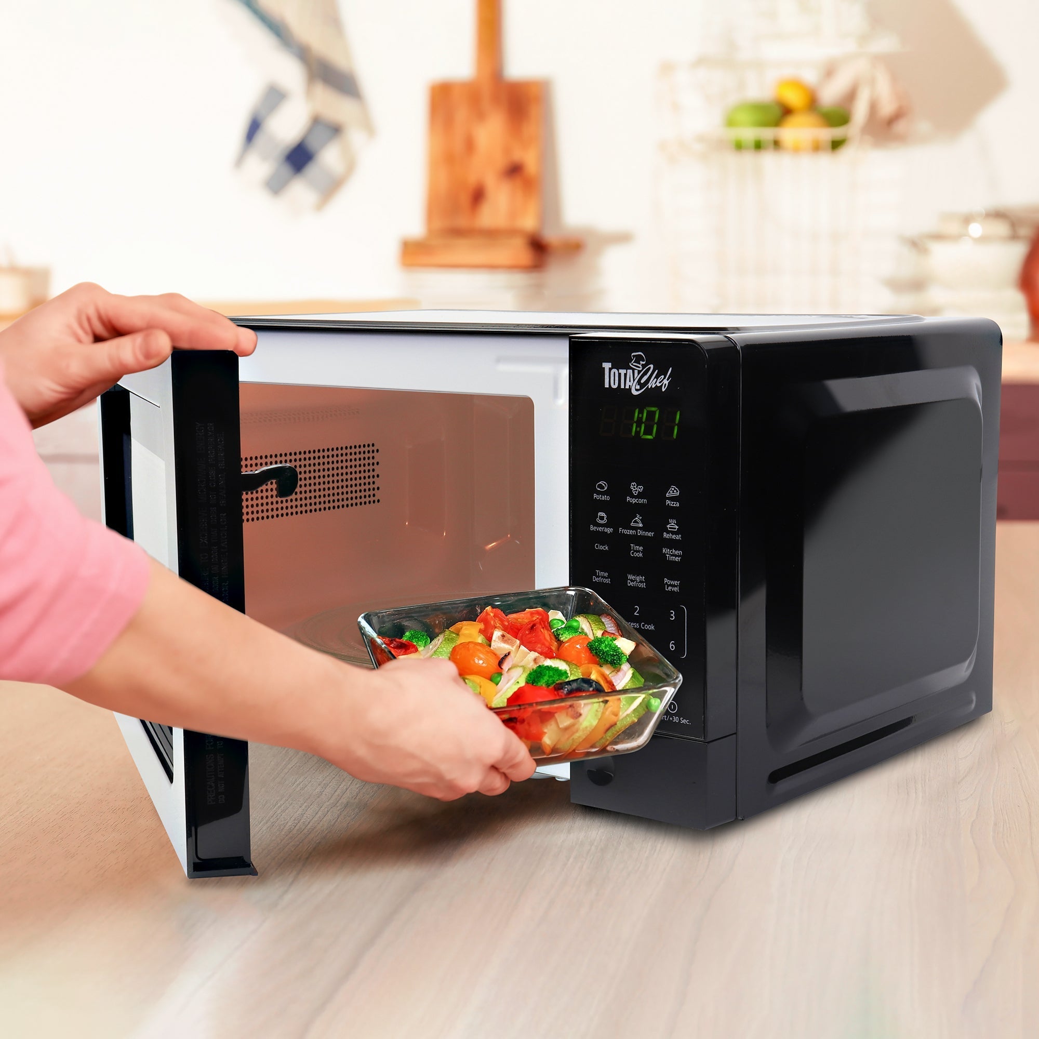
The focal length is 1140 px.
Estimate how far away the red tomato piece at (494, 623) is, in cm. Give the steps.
Edge pixels: (489, 606), (505, 631)
Physical size ~ 1.8 cm
Size in the image = sqrt((505 - 489)**2 + (631 - 606)**2) = 30 px
Depth = focal length * physical size / size in the image = 1140 * 1.8 / 30 = 68.4 cm
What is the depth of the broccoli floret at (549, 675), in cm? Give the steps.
Edge pixels: (527, 674), (568, 678)
Physical size ~ 2.2 cm
Size in the image = sqrt((568 - 527)**2 + (678 - 674)**2) = 41 px
Depth = focal length * physical size / size in the image = 1140 * 2.2 / 41 = 61.2 cm
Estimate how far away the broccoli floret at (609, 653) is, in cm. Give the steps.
Edge pixels: (597, 637), (617, 667)
Physical size ~ 2.0 cm
Size in the image = sqrt((617 - 597)**2 + (667 - 637)**2) = 36 px
Depth = focal length * physical size / size in the image = 1140 * 2.0 / 36 = 63.3 cm
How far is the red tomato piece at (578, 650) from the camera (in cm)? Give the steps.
Edge pixels: (557, 656), (596, 656)
Physical size ~ 2.1 cm
Size in the image = 596 - 557 = 39 px
Depth = focal length * physical size / size in the image = 1140 * 2.1 / 39 = 61.4 cm
